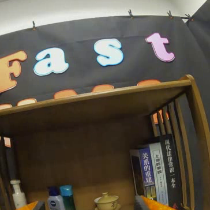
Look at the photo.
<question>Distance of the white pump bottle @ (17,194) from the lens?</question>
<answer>roughly 53.1 cm</answer>
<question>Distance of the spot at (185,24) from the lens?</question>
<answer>roughly 161.2 cm</answer>
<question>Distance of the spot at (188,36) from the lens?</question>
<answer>roughly 154.5 cm</answer>
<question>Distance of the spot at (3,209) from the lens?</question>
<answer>roughly 44.3 cm</answer>
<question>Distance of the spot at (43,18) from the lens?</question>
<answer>roughly 168.5 cm</answer>
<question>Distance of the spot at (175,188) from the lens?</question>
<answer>roughly 48.8 cm</answer>
